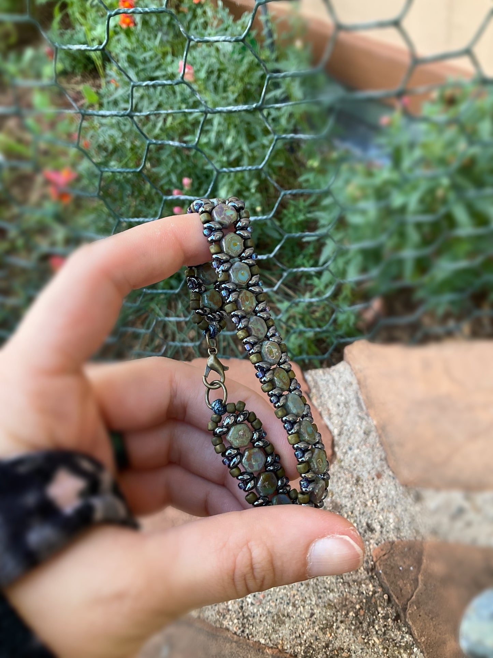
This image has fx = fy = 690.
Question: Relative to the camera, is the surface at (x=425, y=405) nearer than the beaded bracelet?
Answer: Nope

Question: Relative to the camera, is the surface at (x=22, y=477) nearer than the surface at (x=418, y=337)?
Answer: Yep

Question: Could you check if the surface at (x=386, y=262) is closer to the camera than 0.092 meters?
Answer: Nope

